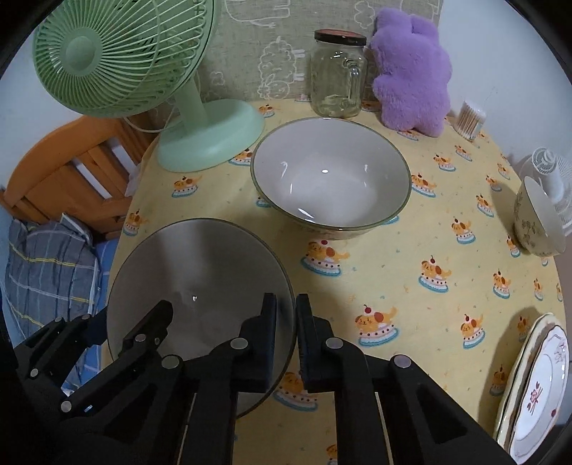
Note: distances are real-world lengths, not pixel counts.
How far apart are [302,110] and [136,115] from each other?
306 millimetres

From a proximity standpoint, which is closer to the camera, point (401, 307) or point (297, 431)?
point (297, 431)

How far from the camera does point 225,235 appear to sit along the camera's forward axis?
5.26 inches

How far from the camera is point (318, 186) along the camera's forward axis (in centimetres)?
20.3

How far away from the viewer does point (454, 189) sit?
0.222 metres

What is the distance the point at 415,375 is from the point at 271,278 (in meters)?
0.088

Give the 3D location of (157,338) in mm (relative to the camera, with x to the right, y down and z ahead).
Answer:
(-73, 54, 103)

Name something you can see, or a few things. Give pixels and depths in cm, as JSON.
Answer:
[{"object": "wide shallow grey ceramic bowl", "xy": [200, 278], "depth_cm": 15.2}, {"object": "mint-green desk fan", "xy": [211, 132], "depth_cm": 25.9}, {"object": "deeper green-rimmed white bowl", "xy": [330, 179], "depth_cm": 20.2}]

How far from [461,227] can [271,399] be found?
267 mm

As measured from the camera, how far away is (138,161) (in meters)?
0.378

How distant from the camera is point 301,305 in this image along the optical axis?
0.105m

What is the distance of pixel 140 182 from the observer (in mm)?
256

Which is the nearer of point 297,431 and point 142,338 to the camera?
point 142,338

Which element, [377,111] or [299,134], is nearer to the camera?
[299,134]

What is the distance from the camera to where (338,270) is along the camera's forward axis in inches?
7.35

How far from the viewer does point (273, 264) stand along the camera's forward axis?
0.119 meters

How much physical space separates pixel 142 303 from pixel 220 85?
364 millimetres

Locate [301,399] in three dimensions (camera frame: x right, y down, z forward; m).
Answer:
(0.013, 0.119, 0.140)
